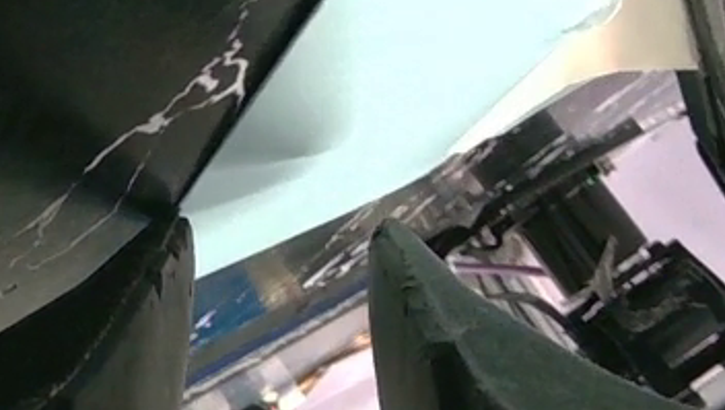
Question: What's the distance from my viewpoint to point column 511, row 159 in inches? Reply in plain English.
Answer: The distance from the camera to point column 511, row 159 is 16.5 inches.

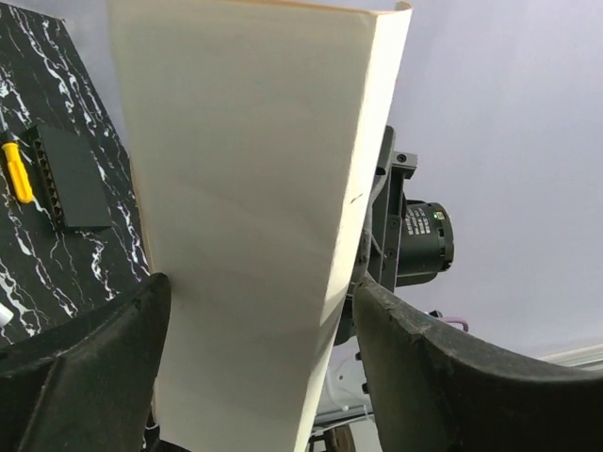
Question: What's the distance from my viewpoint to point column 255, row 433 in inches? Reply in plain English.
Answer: The distance from the camera to point column 255, row 433 is 6.3 inches.

